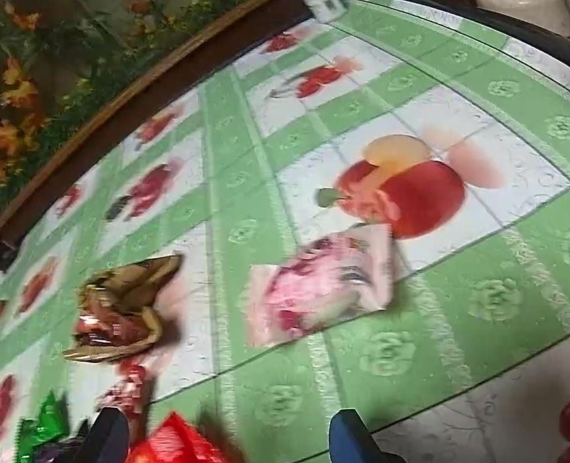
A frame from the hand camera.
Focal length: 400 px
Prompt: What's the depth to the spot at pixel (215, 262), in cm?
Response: approx. 25.5 centimetres

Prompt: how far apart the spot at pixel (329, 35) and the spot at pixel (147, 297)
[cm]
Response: approx. 37.9 centimetres

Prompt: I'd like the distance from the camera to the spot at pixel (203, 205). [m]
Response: approx. 0.316 metres

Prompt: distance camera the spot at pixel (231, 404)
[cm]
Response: approx. 17.2 centimetres

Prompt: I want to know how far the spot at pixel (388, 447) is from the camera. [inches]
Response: approx. 4.9 inches

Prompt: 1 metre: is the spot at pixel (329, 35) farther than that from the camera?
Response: no

